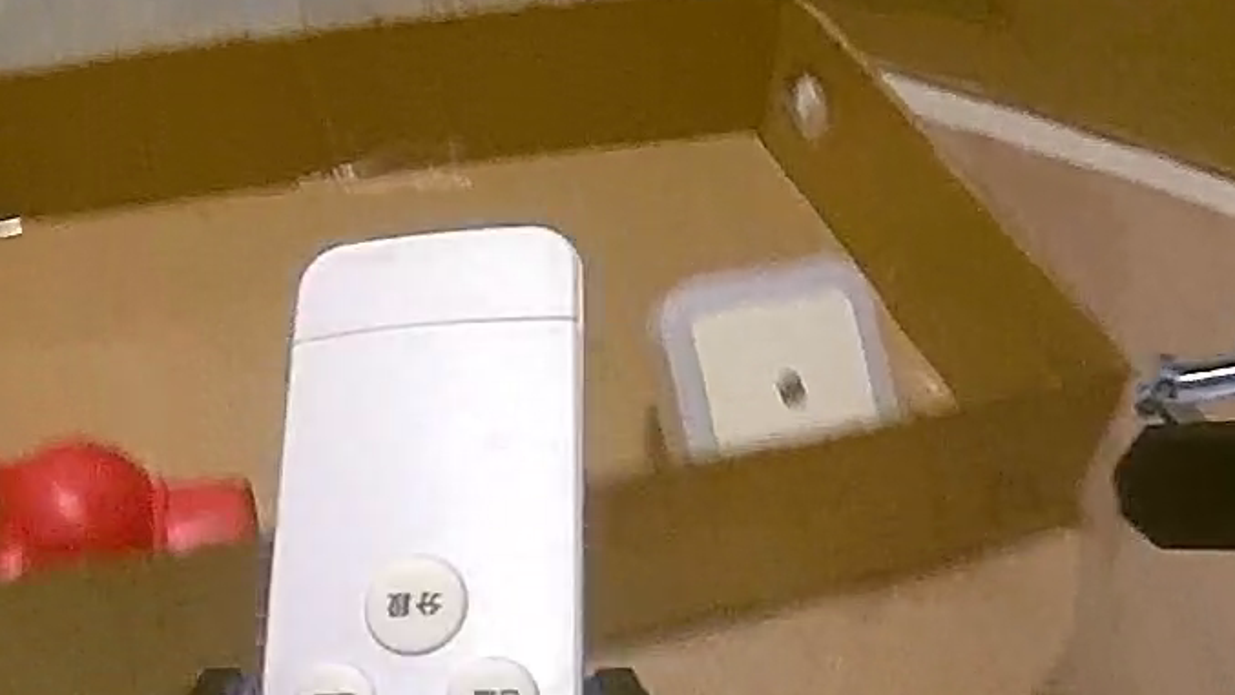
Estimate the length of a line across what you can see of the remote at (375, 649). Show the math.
Real size ≈ 3.5 cm
Edge pixels: (265, 649), (579, 649)
Size in the image = 579 - 265 = 314 px
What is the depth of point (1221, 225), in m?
0.476
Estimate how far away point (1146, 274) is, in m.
0.451
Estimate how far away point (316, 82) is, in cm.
43.9
